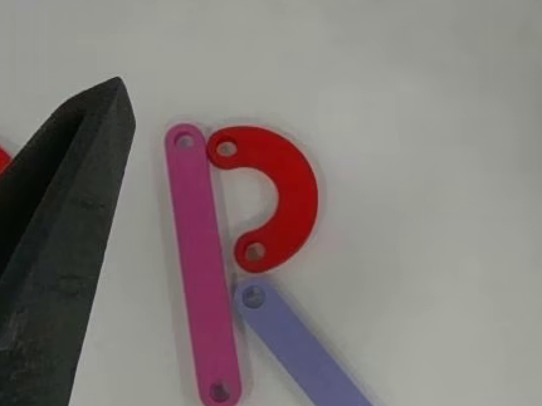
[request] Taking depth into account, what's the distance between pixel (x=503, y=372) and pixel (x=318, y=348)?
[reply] About 8.4 centimeters.
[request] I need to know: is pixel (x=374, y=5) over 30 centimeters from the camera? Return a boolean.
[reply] True
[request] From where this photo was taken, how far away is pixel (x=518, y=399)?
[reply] About 35.7 centimeters.
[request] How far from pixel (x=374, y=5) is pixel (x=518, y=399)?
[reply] About 20.6 centimeters.
